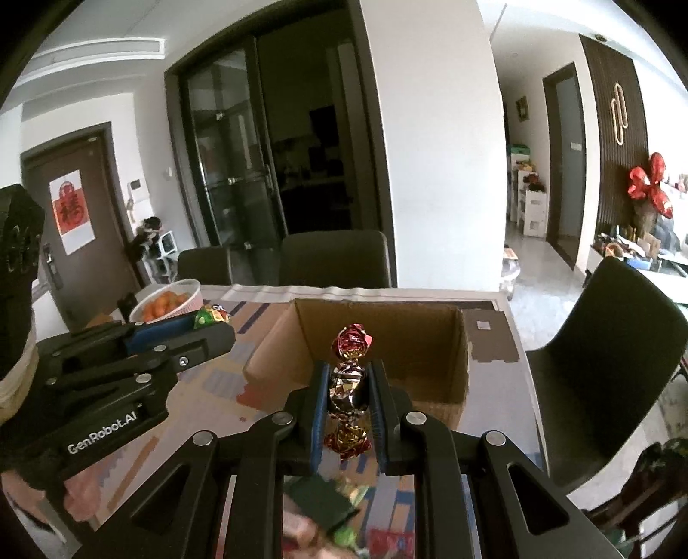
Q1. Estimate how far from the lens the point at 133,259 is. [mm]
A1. 1818 millimeters

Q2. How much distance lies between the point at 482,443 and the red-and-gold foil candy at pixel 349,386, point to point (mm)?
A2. 59 millimeters

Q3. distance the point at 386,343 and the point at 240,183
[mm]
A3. 1724 millimeters

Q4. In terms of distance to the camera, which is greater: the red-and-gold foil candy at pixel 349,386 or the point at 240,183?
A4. the point at 240,183

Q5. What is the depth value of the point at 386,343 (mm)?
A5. 368 millimeters

